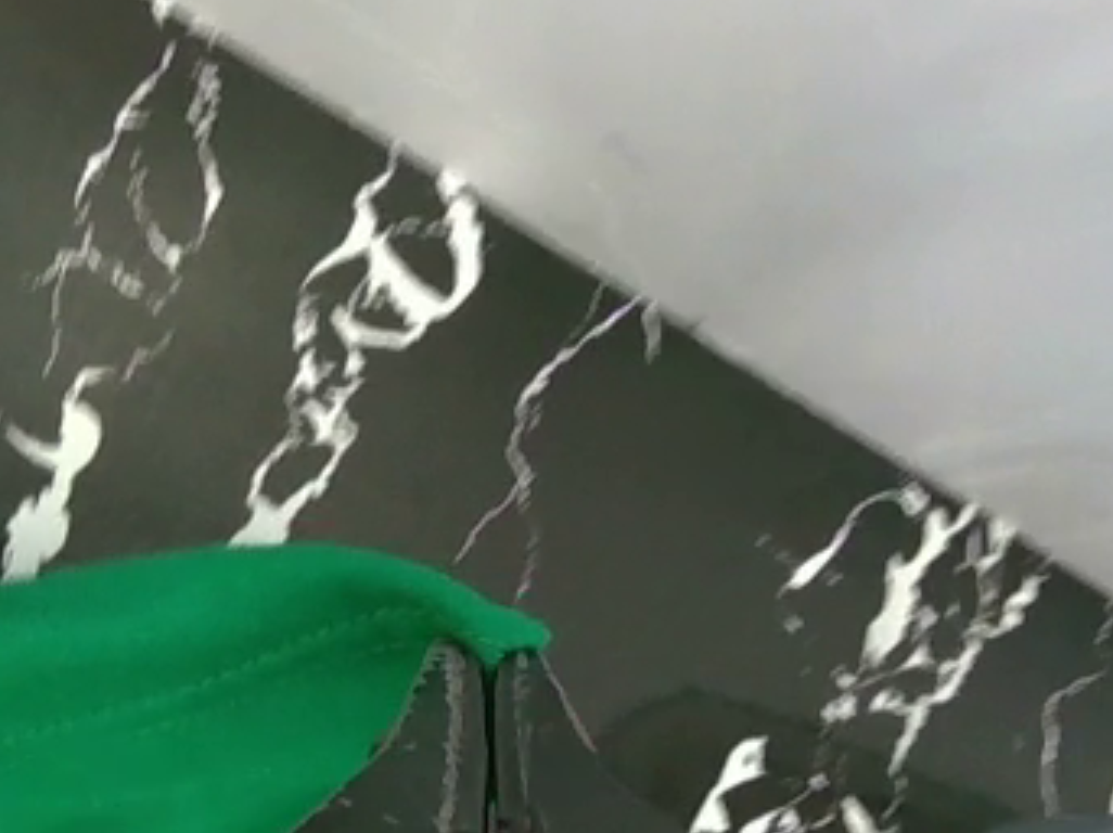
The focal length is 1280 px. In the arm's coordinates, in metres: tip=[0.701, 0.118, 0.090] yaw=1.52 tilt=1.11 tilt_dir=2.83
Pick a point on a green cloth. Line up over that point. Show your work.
Green cloth: at (135, 723)
Where the gripper would land: (295, 691)
Offset right in the image ≈ -0.028 m
Offset up in the image ≈ -0.004 m
Image right, in the arm's axes = (cos(yaw), sin(yaw)) = (cos(1.52), sin(1.52)) = (0.051, 0.999)
Image up, in the arm's axes = (-sin(yaw), cos(yaw)) = (-0.999, 0.051)
Move = offset right × image right + offset up × image up = -0.028 × (0.051, 0.999) + (-0.004) × (-0.999, 0.051) = (0.003, -0.028) m
Goal = tip + move = (0.701, 0.118) + (0.003, -0.028) = (0.704, 0.090) m
Distance to move = √(0.003² + (-0.028)²) = 0.028 m
Lined up before moving (within 0.02 m)? 0.028 ≥ 0.02, so no
